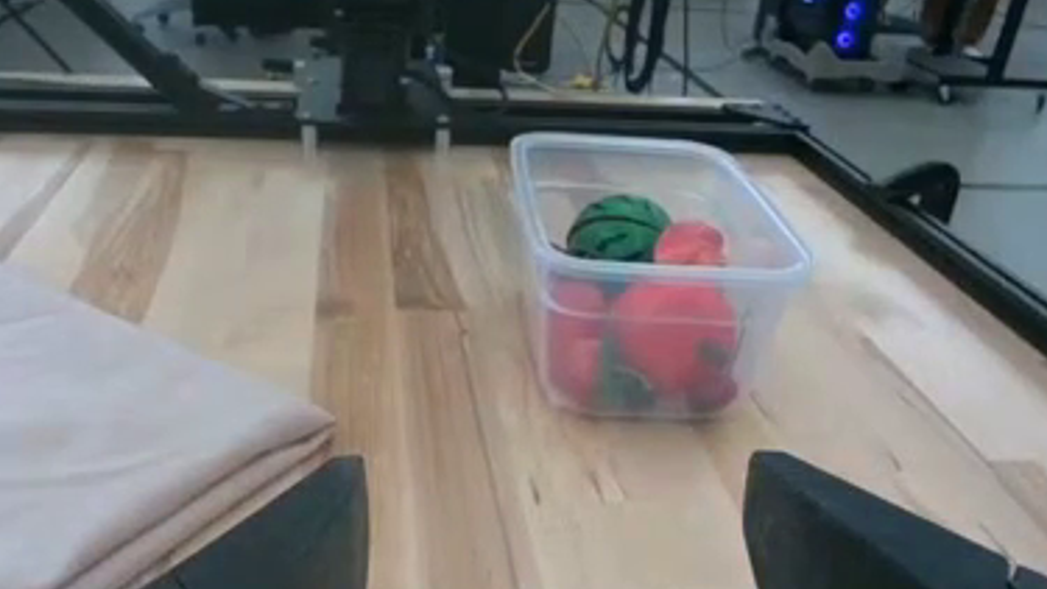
Hey, how wide's the red pepper near (x=677, y=330) (centimeters)? Digits only.
5.1
Depth reading at the red pepper near (x=677, y=330) (centimeters)? Digits only.
38.8
